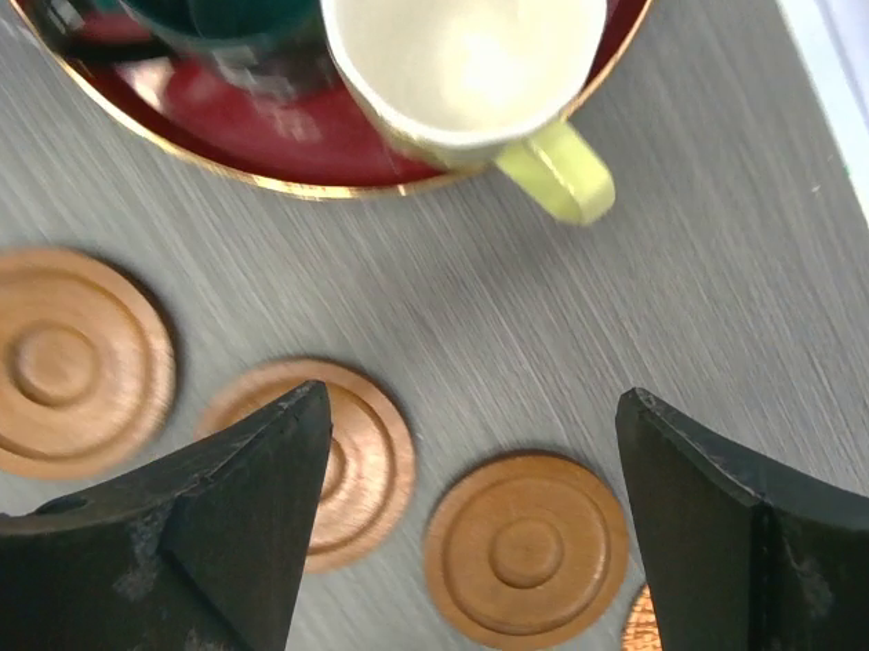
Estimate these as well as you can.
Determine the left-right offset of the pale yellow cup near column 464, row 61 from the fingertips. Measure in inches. left 0.1 inches
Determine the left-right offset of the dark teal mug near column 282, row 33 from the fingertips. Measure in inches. left 2.5 inches
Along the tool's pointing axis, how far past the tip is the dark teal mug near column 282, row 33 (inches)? 4.7 inches
